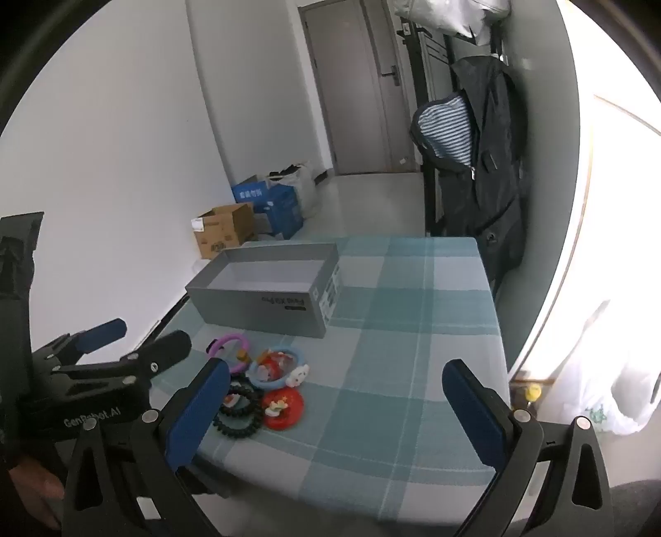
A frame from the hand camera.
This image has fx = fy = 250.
<question>How far from the camera would you say the open grey box at 256,305 is in inches?</question>
<answer>around 10.4 inches</answer>
<question>From the camera, how far is the red round ornament at 286,412 in inches?</question>
<answer>around 7.6 inches</answer>
<question>is point 348,505 more distant from the lens than point 176,375</question>
<answer>no</answer>
<question>Give an estimate of the distance between the open grey box at 256,305 and point 395,422. Answer in inches.</question>
<answer>around 7.1 inches</answer>
